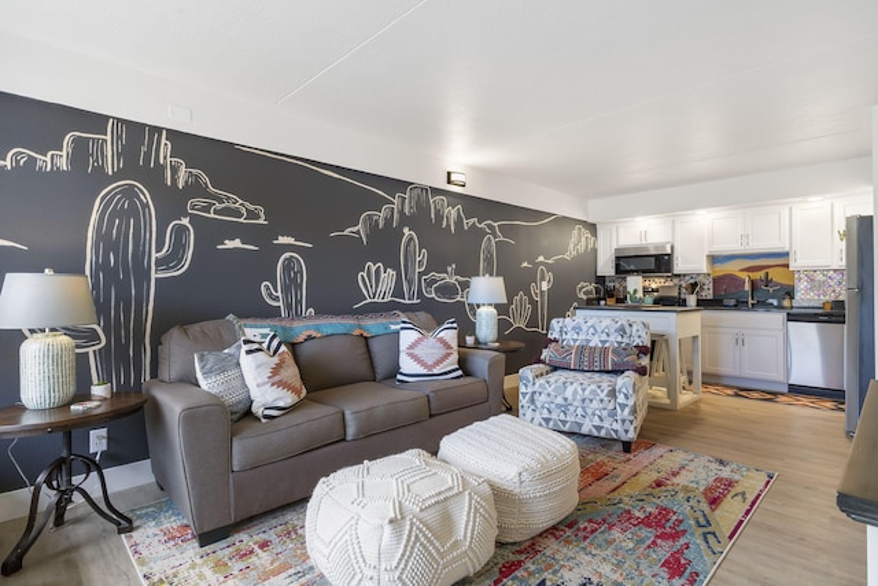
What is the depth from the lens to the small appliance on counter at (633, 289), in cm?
616.8
